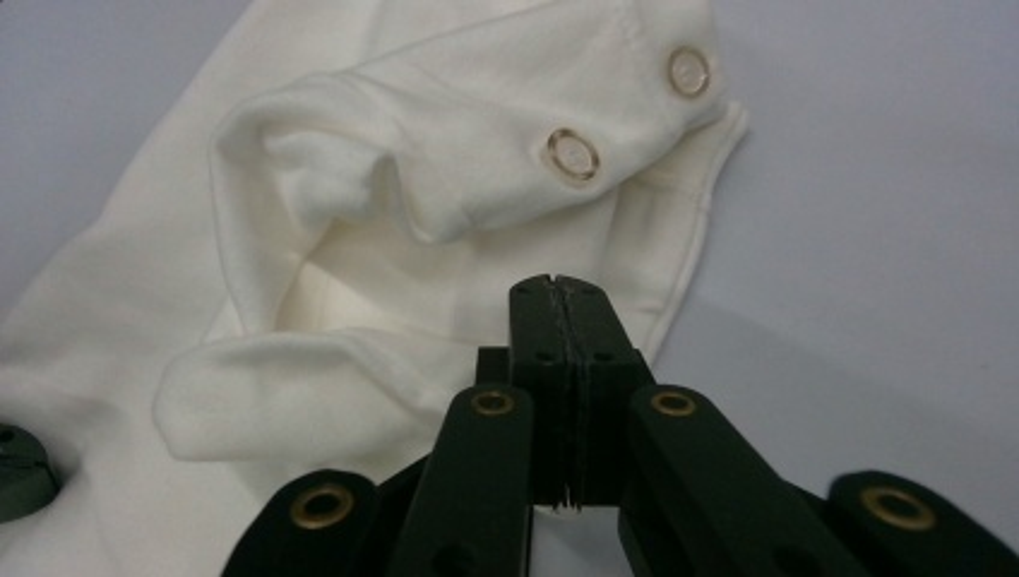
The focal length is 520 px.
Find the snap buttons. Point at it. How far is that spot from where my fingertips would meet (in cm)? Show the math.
Where the fingertips would meet: pixel (549, 318), depth ≈ 11.2 cm
Snap buttons: pixel (573, 152), depth ≈ 11.6 cm
Forward = object depth − fingertip depth = 11.6 − 11.2 = 0.4 cm
Right of the fingertips ≈ 0.6 cm
Down from the fingertips ≈ -3.7 cm
Straight-line distance = √(forward² + right² + down²) = √(0.4² + 0.6² + (-3.7)²) = 3.8 cm
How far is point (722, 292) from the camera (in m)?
0.124
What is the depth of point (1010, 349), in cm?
10.4
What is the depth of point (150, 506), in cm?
13.1
